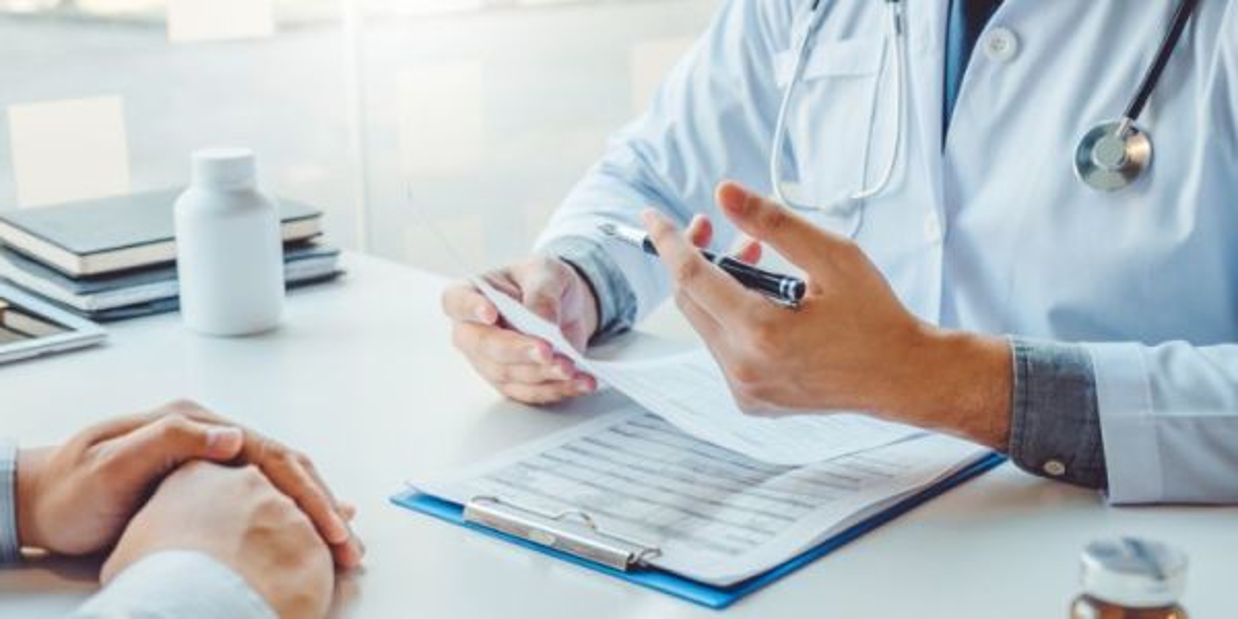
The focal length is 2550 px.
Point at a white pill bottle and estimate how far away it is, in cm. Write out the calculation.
Pixel: (227, 248)
Edge pixels: (221, 149), (236, 335)
Size in pixels = sqrt((236 - 221)^2 + (335 - 149)^2) = 187 px
Real size ≈ 12.5 cm
Distance = focal length * real size / size in pixels = 2550 * 12.5 / 187 = 170.5 cm
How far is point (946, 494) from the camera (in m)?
1.41
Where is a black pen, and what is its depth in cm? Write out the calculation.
Pixel: (733, 267)
Edge pixels: (599, 225), (803, 296)
Size in pixels = sqrt((803 - 599)^2 + (296 - 225)^2) = 216 px
Real size ≈ 11.9 cm
Distance = focal length * real size / size in pixels = 2550 * 11.9 / 216 = 140.5 cm
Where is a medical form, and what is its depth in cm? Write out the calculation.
Pixel: (700, 490)
Edge pixels: (411, 485), (981, 457)
Size in pixels = sqrt((981 - 411)^2 + (485 - 457)^2) = 571 px
Real size ≈ 31.3 cm
Distance = focal length * real size / size in pixels = 2550 * 31.3 / 571 = 139.8 cm
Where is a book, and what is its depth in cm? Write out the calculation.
Pixel: (176, 302)
Edge pixels: (54, 304), (343, 275)
Size in pixels = sqrt((343 - 54)^2 + (304 - 275)^2) = 290 px
Real size ≈ 20.5 cm
Distance = focal length * real size / size in pixels = 2550 * 20.5 / 290 = 180.3 cm
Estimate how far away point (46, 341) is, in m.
1.70
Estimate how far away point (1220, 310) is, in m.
1.56
